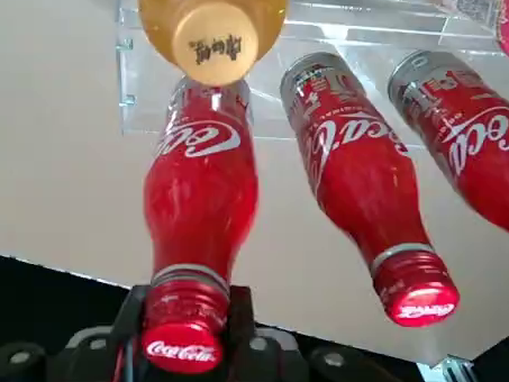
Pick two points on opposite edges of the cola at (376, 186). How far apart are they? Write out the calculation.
True size: about 4.5 cm
Edge pixels: (325, 212), (412, 168)
Apparent size = sqrt((412 - 325)^2 + (212 - 168)^2) = 97 px
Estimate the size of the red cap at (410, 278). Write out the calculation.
True size: about 2.8 cm
Edge pixels: (398, 254), (432, 322)
Apparent size = sqrt((432 - 398)^2 + (322 - 254)^2) = 76 px
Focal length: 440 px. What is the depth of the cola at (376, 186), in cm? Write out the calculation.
Depth = focal length * true size / apparent size = 440 * 4.5 / 97 = 20.4 cm
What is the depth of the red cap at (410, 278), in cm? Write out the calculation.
Depth = focal length * true size / apparent size = 440 * 2.8 / 76 = 16.2 cm
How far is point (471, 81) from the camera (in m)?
0.258
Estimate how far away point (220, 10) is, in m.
0.138
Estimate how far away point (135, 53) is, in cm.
27.3
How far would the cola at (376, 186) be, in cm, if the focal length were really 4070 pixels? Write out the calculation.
Depth = focal length * true size / apparent size = 4070 * 4.5 / 97 = 188.8 cm
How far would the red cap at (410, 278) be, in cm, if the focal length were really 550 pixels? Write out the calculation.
Depth = focal length * true size / apparent size = 550 * 2.8 / 76 = 20.3 cm
